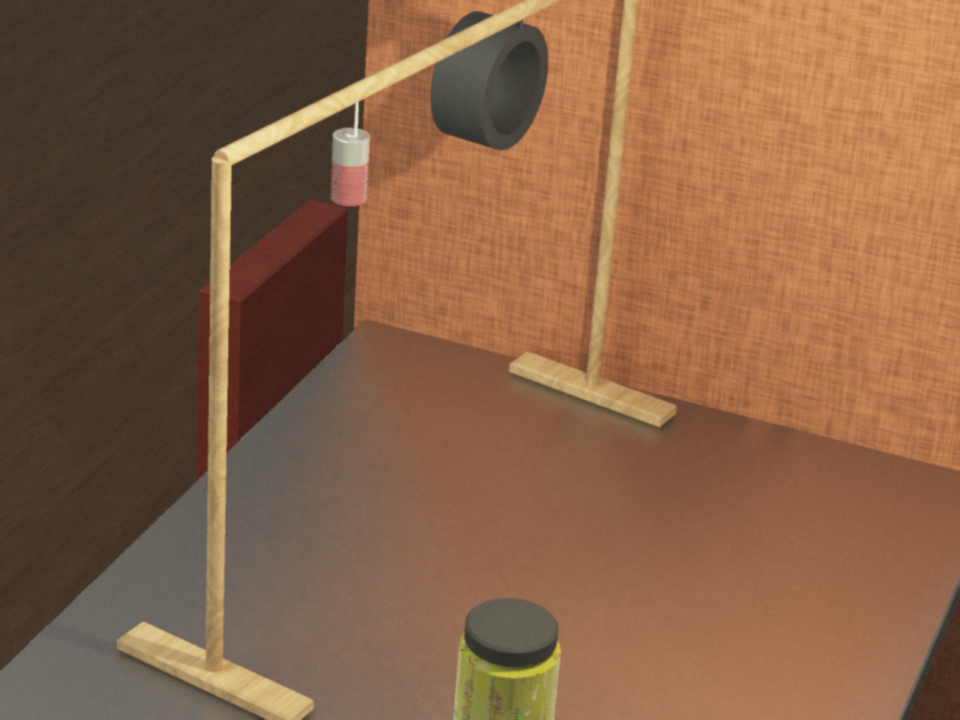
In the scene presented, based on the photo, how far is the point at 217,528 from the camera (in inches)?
66.08

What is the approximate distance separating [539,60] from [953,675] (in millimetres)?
723

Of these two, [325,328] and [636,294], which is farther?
[325,328]

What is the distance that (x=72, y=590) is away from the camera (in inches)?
134.01

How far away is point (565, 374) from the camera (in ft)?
7.127

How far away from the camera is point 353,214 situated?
457.2 cm

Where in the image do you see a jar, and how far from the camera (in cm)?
(507, 662), 155.0 cm

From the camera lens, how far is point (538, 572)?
1904 mm

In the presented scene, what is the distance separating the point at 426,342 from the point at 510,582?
40.3cm

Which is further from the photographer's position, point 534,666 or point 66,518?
point 66,518

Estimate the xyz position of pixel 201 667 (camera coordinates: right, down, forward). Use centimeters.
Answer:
(-20.5, 22.7, 174.3)

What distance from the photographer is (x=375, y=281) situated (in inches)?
88.38

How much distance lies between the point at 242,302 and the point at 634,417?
3.686 ft

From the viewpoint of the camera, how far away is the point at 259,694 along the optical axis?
171.9cm

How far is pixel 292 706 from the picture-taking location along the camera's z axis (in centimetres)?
170.9

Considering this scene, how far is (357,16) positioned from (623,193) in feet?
11.494

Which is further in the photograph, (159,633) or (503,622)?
(159,633)

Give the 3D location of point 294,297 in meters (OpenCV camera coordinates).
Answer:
(-0.260, -0.088, 3.312)
